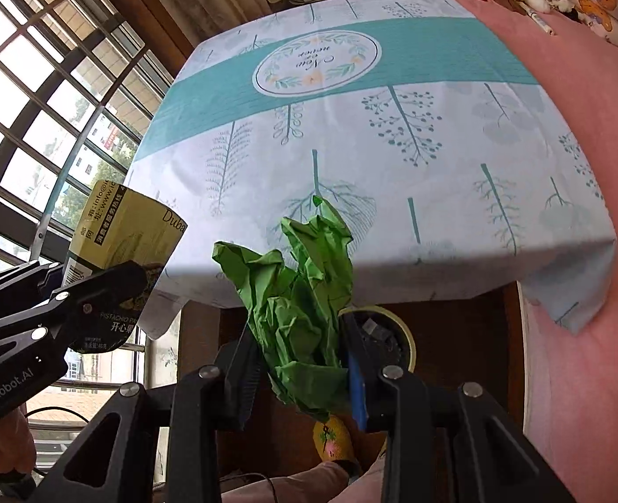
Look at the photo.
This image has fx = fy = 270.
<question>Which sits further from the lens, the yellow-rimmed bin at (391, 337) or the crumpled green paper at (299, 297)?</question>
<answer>yellow-rimmed bin</answer>
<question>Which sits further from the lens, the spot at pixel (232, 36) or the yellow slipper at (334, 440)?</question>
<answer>yellow slipper at (334, 440)</answer>
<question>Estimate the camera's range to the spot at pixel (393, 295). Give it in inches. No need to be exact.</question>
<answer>10</answer>
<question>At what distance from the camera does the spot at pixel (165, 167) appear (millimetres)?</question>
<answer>350</answer>
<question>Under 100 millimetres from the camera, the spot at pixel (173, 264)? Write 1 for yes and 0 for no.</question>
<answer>0</answer>
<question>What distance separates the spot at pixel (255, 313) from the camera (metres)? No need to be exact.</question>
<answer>0.10</answer>
